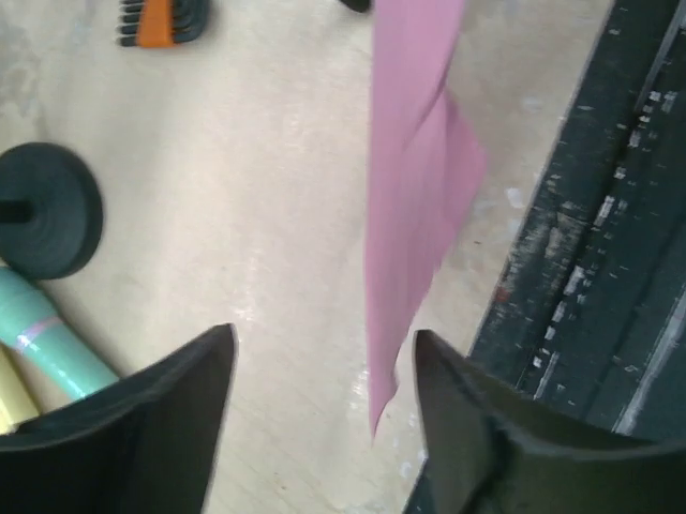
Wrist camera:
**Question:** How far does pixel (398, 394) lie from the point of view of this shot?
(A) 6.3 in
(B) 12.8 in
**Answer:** B

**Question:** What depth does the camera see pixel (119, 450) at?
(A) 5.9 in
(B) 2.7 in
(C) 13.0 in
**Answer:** B

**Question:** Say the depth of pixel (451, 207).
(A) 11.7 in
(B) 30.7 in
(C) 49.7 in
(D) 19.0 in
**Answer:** A

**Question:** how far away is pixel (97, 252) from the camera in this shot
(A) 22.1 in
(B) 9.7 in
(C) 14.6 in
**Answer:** C

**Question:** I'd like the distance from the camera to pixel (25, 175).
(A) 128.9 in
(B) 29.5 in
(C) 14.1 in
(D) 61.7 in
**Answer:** C

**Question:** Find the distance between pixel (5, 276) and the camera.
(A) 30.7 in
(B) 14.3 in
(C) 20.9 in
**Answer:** B

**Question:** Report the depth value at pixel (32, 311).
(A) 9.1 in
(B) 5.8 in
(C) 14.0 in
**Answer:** C

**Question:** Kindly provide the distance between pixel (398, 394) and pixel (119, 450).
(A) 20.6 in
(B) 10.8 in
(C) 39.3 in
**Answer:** B

